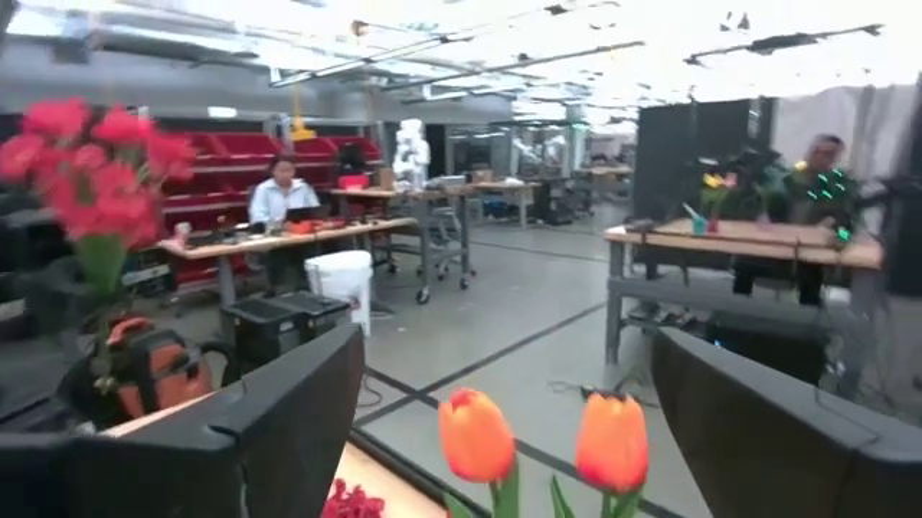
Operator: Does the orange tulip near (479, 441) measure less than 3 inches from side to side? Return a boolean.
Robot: True
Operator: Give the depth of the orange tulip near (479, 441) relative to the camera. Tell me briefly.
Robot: It's 8.7 inches away.
